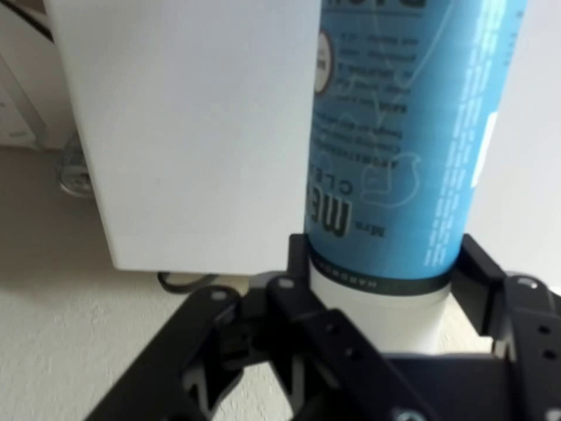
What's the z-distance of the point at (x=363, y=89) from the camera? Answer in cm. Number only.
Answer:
12.0
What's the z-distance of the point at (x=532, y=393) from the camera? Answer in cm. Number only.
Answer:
7.2
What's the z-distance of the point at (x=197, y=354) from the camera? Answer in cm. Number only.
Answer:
9.5
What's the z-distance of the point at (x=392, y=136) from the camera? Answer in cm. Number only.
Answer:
12.0
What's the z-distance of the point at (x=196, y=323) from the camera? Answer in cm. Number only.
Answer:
10.5
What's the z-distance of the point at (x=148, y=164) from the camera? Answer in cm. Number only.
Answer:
27.9
